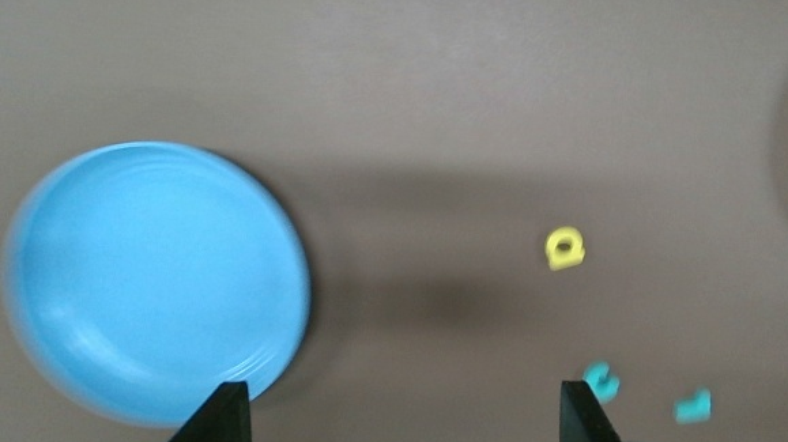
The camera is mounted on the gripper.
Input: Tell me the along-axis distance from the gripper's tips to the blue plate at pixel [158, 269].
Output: 20.5 centimeters
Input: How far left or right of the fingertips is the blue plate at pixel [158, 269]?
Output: Left: 18.8 centimeters
